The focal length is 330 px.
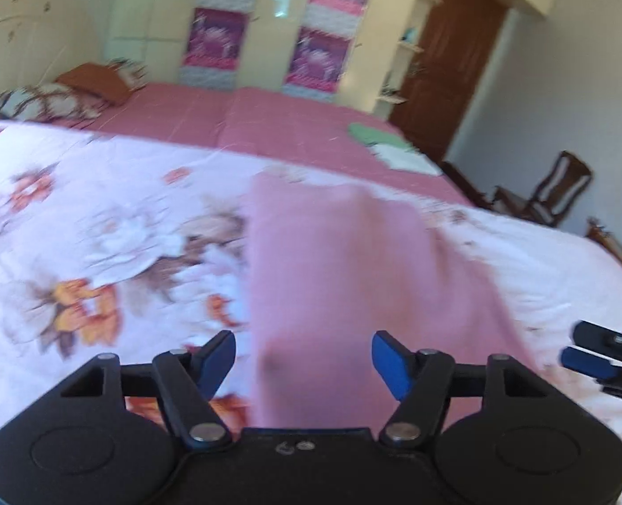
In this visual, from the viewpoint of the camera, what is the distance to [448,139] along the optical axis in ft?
10.357

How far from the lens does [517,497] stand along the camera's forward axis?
0.037 metres

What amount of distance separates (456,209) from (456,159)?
3.241 metres

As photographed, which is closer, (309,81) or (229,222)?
(229,222)

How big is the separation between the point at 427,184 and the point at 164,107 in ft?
3.919

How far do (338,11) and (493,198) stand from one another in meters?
1.788

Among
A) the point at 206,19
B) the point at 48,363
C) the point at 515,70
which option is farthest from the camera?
the point at 515,70

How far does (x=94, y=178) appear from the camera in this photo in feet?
0.960

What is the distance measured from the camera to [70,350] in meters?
0.163

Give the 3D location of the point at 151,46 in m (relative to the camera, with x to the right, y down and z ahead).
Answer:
(-1.101, -1.444, 1.790)

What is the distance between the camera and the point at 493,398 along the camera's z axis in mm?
67

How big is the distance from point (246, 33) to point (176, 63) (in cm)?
53.0

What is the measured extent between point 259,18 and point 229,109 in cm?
106.4

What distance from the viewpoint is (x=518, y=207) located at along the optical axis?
81.13 inches

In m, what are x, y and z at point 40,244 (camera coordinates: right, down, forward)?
(-0.229, -0.008, 0.211)

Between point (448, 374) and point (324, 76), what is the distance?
2.482 metres

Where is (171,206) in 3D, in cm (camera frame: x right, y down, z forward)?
(-13.3, -4.5, 29.5)

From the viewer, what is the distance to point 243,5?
1747 millimetres

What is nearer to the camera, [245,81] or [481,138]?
[245,81]

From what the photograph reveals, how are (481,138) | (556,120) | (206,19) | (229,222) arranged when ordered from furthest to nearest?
1. (481,138)
2. (556,120)
3. (206,19)
4. (229,222)

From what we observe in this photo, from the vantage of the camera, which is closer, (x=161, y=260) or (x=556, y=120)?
(x=161, y=260)

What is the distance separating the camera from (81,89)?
1.073m

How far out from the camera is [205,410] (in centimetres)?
6.6
